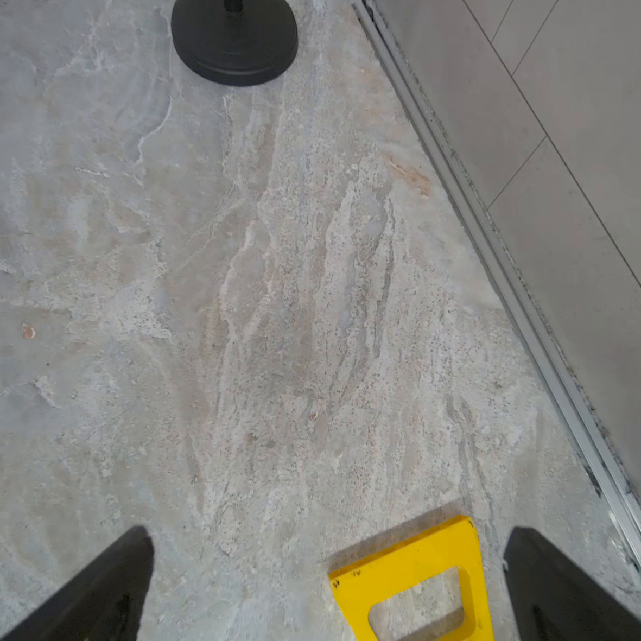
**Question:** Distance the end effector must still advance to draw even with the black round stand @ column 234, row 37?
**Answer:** 0.349 m

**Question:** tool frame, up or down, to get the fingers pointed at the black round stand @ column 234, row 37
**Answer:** up

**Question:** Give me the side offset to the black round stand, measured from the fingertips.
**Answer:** left: 0.091 m

